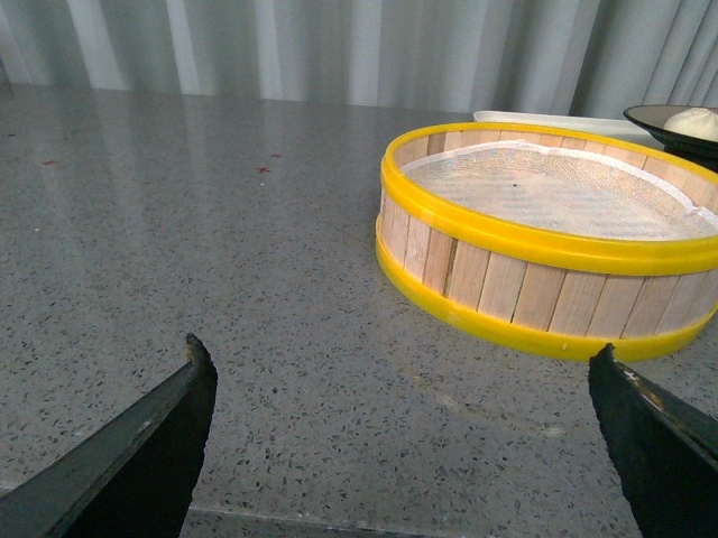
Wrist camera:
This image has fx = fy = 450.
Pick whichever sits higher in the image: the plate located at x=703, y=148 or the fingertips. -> the plate located at x=703, y=148
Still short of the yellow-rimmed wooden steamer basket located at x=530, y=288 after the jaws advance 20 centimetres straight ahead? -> no
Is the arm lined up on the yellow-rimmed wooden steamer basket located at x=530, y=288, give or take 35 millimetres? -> no
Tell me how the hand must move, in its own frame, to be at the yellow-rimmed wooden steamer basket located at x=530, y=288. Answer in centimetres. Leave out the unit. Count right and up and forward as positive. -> (7.1, -4.4, 10.0)
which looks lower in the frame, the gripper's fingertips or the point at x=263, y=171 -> the gripper's fingertips
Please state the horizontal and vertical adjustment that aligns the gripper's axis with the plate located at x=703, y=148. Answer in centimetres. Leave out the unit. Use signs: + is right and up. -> (28.6, -2.8)
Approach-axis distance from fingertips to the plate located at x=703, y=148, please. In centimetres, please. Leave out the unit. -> 30.4
